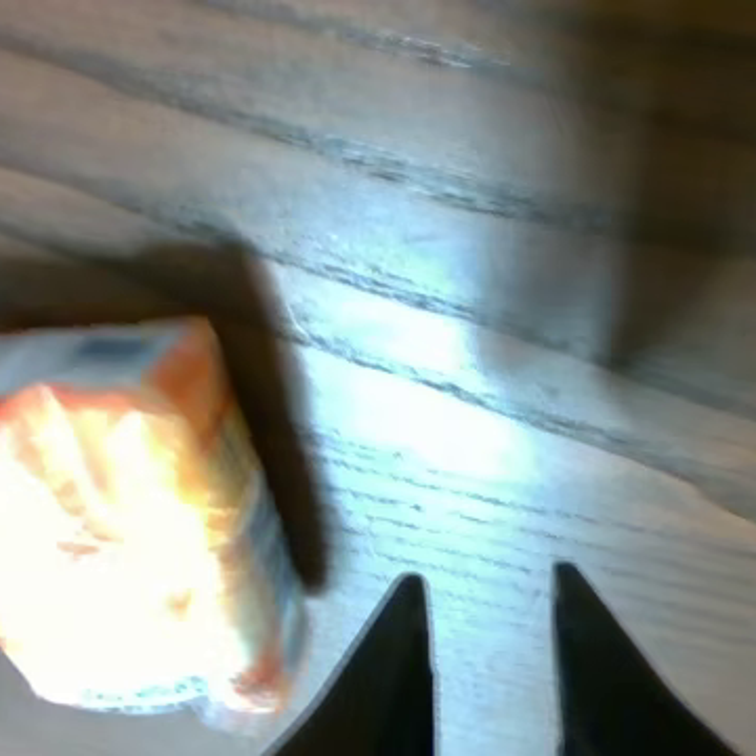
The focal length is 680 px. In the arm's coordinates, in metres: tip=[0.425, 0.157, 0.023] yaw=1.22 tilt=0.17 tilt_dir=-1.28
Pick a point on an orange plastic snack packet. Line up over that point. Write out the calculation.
Orange plastic snack packet: pixel (49, 442)
Spot straight below the gripper: (494, 486)
Error right in the image ~ -0.061 m
Error up in the image ~ 0.020 m
Image right, in the arm's axes = (cos(yaw), sin(yaw)) = (cos(1.22), sin(1.22)) = (0.344, 0.939)
Image up, in the arm's axes = (-sin(yaw), cos(yaw)) = (-0.939, 0.344)
Move = error right * image right + error up * image up = -0.061 * (0.344, 0.939) + 0.020 * (-0.939, 0.344) = (-0.040, -0.050) m
Goal = tip + move = (0.425, 0.157) + (-0.040, -0.050) = (0.385, 0.107) m
Length of the move = sqrt((-0.040)**2 + (-0.050)**2) = 0.064 m
Already lined up (within 0.02 m)? 0.064 >= 0.02, so no
